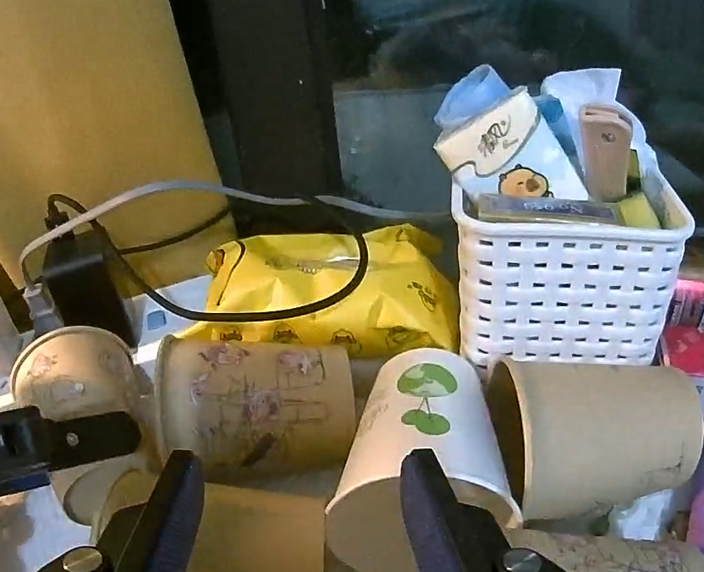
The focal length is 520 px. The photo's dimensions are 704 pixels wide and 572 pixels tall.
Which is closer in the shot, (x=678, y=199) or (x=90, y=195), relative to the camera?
(x=678, y=199)

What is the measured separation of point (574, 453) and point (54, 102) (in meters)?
0.290

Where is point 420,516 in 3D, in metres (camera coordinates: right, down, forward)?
(0.016, 0.049, 0.104)

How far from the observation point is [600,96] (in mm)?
200

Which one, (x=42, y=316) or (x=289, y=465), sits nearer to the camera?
(x=289, y=465)

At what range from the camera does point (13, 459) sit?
0.131 metres

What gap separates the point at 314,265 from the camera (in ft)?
0.877

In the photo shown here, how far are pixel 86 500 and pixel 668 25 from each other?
497 millimetres

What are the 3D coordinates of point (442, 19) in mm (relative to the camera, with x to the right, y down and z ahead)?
(61, -172, 302)

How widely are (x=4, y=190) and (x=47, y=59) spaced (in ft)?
0.296

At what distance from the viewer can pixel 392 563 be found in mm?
180

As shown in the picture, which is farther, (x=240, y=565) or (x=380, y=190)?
(x=380, y=190)

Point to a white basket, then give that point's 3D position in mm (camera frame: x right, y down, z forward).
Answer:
[571,288], at (89, 0, 198)

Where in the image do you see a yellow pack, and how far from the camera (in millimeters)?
(403, 289), 255 millimeters

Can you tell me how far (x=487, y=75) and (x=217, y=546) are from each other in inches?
8.86

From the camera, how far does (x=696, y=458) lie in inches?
6.60

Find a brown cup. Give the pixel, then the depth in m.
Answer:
(250,559), 0.152 m

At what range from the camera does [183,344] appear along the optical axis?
22.4cm

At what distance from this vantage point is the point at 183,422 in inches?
7.91

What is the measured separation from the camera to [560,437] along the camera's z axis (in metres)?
0.164
